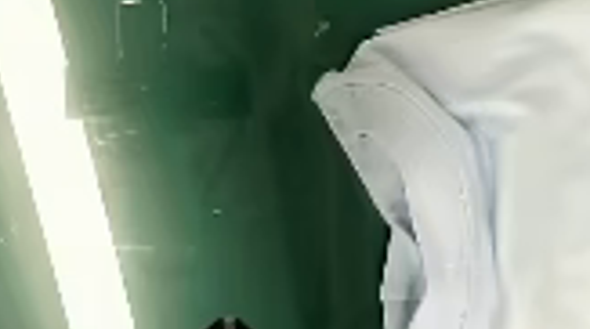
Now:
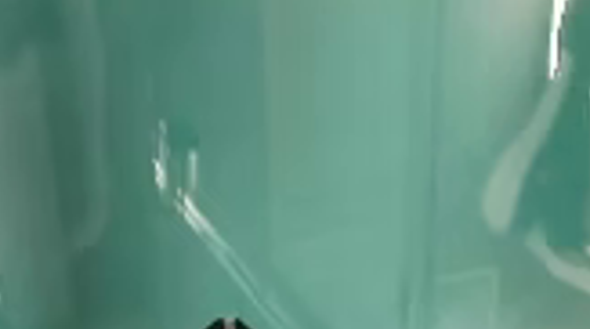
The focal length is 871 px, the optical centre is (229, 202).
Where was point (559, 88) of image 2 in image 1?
out of view
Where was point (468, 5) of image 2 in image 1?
out of view
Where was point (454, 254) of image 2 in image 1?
out of view
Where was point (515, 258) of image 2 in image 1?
out of view
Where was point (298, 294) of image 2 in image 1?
out of view
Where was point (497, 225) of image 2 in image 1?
out of view
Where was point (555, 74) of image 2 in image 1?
out of view
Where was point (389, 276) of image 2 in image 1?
out of view
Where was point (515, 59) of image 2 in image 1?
out of view
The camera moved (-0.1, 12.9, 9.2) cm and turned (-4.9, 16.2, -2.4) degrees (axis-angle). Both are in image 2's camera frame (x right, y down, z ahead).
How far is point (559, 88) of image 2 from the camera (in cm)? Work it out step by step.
Match in image 1: out of view, so can't triangulate
Estimated depth ≈ 40.4 cm
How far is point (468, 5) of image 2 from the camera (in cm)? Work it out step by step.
Match in image 1: out of view, so can't triangulate
Estimated depth ≈ 37.2 cm
